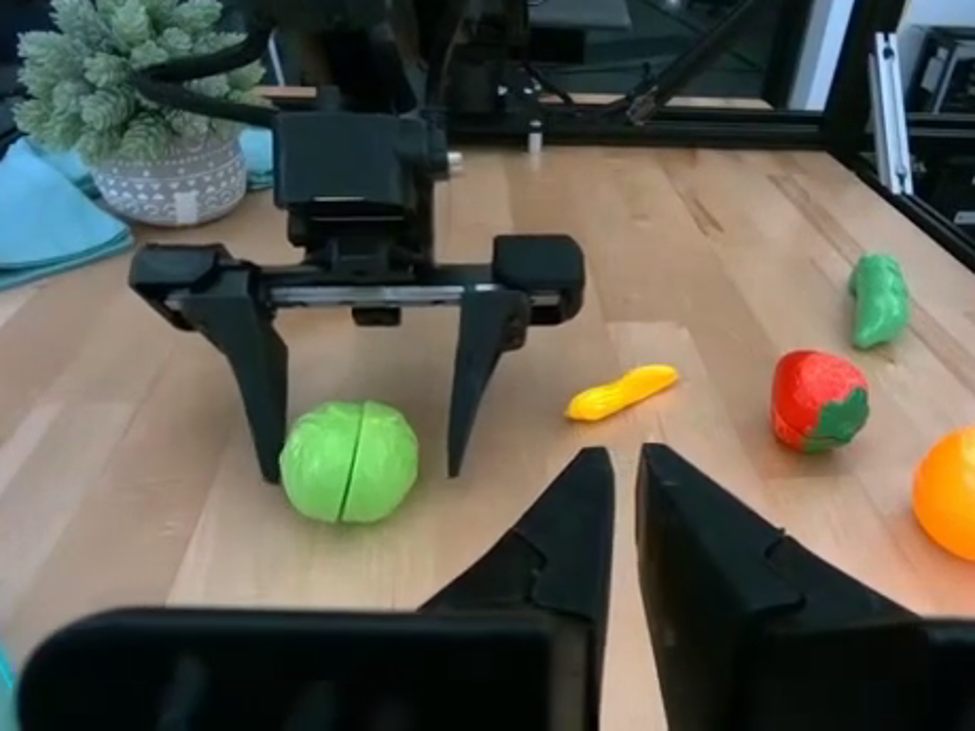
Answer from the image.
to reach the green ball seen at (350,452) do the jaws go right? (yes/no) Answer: No
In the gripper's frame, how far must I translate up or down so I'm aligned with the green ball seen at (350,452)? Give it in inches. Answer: 2.6 inches down
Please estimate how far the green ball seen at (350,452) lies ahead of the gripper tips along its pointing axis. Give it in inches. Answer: 5.3 inches
